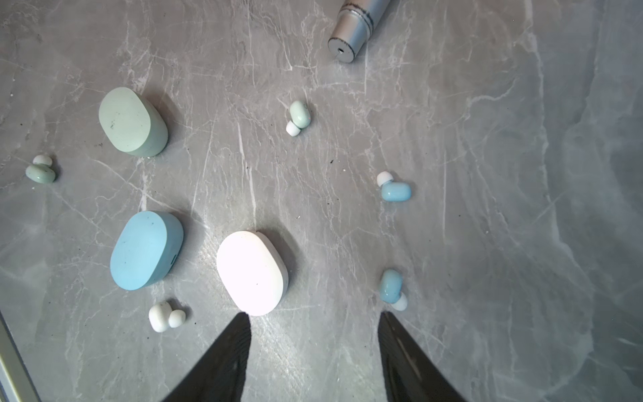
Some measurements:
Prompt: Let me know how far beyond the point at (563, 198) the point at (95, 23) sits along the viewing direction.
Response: The camera's distance to the point at (95, 23) is greater than its distance to the point at (563, 198) by 2.8 inches.

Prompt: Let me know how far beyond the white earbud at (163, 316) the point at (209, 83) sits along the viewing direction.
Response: The camera's distance to the point at (209, 83) is greater than its distance to the white earbud at (163, 316) by 1.3 inches.

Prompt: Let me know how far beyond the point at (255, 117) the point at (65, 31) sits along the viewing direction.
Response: The camera's distance to the point at (65, 31) is greater than its distance to the point at (255, 117) by 1.5 inches.

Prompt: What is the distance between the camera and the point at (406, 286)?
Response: The point at (406, 286) appears at a camera distance of 6.7 inches.

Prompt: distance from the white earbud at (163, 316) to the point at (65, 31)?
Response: The 3D distance between the white earbud at (163, 316) and the point at (65, 31) comes to 11.8 inches.

